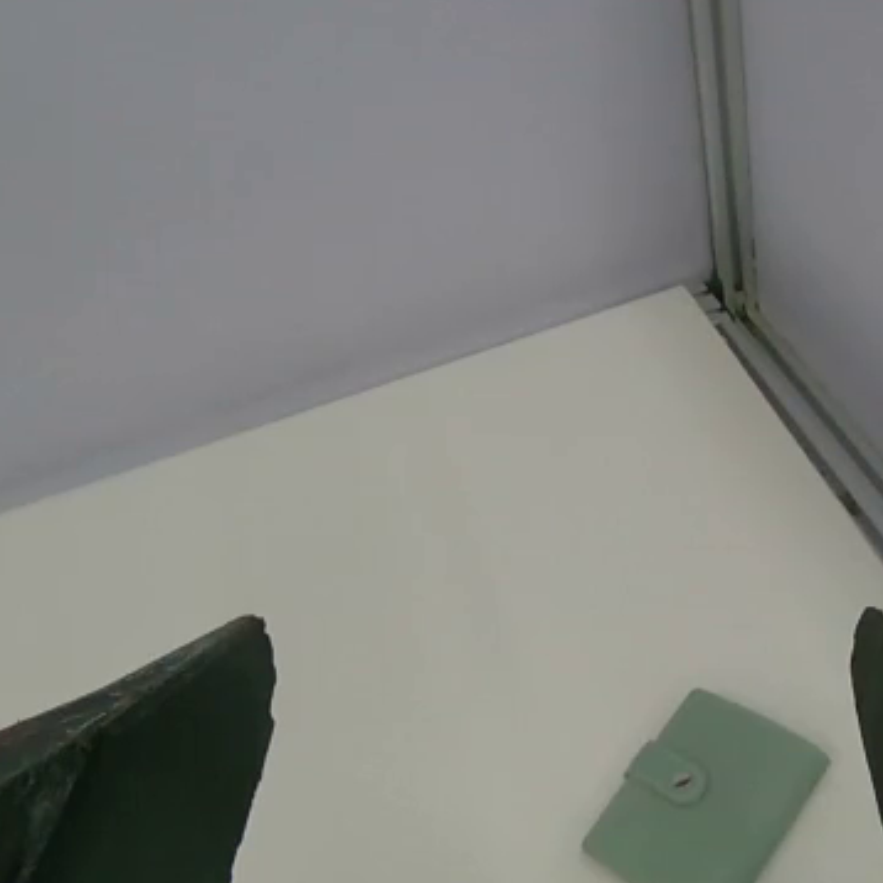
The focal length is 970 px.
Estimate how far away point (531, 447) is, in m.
0.688
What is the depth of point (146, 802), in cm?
10.3
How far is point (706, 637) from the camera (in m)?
0.547
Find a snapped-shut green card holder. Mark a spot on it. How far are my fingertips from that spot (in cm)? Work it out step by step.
Where the fingertips would meet: at (565, 635), depth ≈ 14.9 cm
Snapped-shut green card holder: at (714, 792), depth ≈ 47.3 cm
Forward = object depth - fingertip depth = 47.3 - 14.9 = 32.4 cm
Right of the fingertips ≈ 6.5 cm
Down from the fingertips ≈ 12.1 cm
Total distance = sqrt(forward^2 + right^2 + down^2) = sqrt(32.4^2 + 6.5^2 + 12.1^2) = 35.2 cm
